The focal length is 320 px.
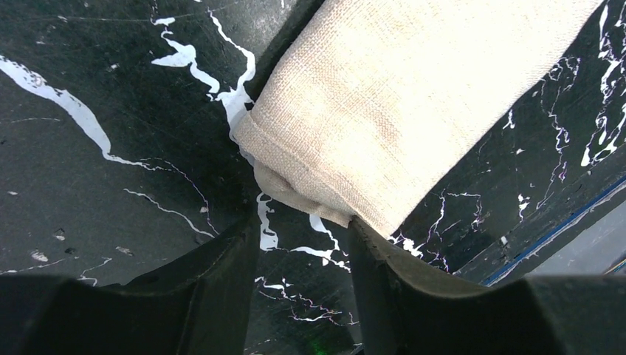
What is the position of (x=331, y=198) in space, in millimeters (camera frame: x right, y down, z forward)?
(10, 7, 131)

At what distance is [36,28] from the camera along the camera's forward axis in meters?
0.09

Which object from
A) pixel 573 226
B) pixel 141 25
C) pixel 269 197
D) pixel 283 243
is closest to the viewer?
pixel 141 25

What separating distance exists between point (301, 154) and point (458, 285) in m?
0.07

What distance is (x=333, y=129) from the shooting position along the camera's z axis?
114 mm

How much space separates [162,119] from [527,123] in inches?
8.29

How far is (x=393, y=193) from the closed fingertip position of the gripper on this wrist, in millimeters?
43

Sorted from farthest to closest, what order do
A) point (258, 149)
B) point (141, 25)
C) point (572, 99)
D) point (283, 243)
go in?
point (572, 99), point (283, 243), point (258, 149), point (141, 25)

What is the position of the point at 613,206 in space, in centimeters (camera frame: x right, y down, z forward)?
(34.3, 2.9, 35.3)

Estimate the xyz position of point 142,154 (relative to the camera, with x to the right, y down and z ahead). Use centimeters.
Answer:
(-6.0, -1.0, 11.5)

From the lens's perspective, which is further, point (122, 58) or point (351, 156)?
point (351, 156)

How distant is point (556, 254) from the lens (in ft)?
1.21

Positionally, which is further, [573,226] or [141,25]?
[573,226]

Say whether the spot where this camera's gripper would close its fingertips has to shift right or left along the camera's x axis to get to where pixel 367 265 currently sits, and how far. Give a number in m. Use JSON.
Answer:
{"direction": "right", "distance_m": 0.021}

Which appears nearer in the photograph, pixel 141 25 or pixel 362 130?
pixel 141 25

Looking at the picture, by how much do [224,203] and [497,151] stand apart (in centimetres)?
17.3

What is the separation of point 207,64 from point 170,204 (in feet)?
0.19

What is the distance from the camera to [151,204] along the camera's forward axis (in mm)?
128

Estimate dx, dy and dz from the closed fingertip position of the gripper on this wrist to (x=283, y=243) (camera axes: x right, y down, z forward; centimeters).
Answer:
(-1.1, 1.6, 2.3)

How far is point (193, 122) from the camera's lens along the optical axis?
0.12 m

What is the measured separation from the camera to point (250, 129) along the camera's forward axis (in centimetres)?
11.4

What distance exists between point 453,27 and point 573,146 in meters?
0.20

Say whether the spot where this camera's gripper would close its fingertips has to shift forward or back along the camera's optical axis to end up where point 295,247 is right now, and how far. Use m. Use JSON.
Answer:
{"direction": "forward", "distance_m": 0.029}

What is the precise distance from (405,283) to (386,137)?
65 mm

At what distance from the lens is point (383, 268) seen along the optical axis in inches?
3.30

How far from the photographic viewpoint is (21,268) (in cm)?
12.1

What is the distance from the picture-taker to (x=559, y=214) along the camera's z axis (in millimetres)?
305
